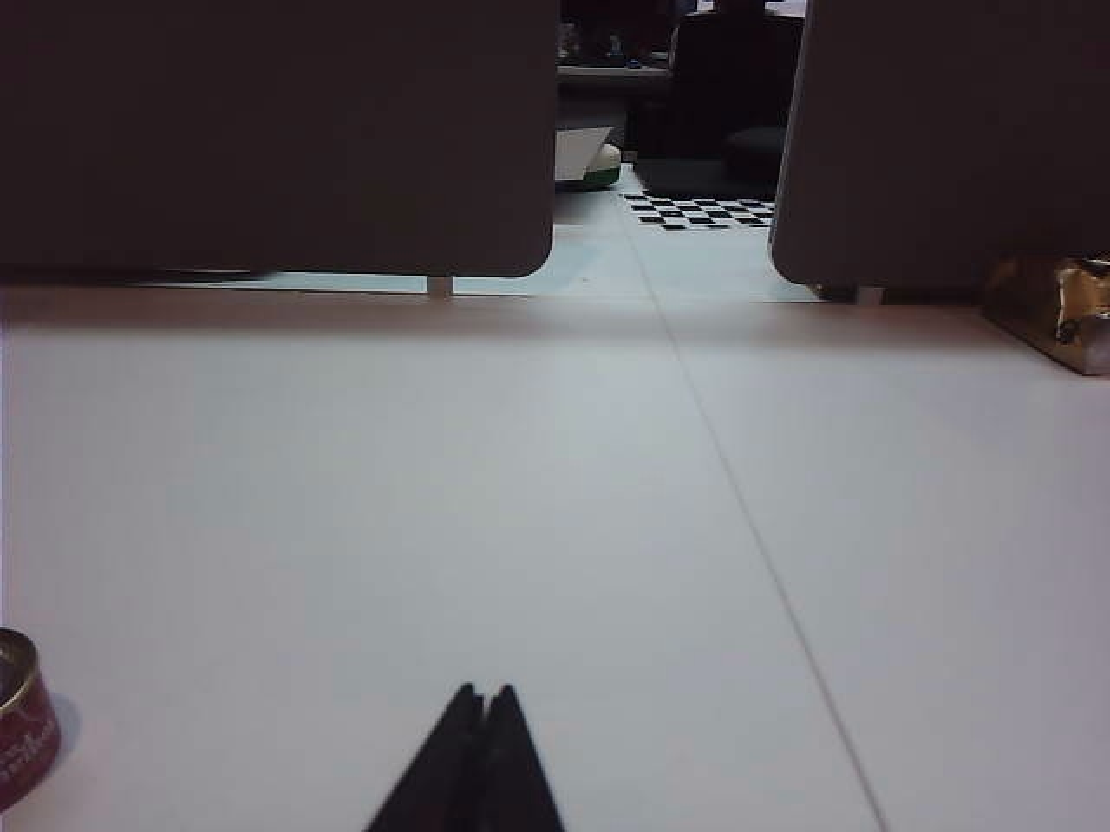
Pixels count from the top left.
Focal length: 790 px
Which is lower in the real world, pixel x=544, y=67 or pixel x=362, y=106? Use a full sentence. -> The one that's lower is pixel x=362, y=106.
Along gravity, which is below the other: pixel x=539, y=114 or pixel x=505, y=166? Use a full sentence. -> The one that's lower is pixel x=505, y=166.
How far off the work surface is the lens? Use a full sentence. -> The camera is 0.241 m above the work surface.
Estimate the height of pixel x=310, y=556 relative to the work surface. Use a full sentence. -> Relative to the work surface, the height of pixel x=310, y=556 is 0.000 m.
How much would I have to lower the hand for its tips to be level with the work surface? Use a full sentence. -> The tool tip's height over the work surface is 0.164 m.
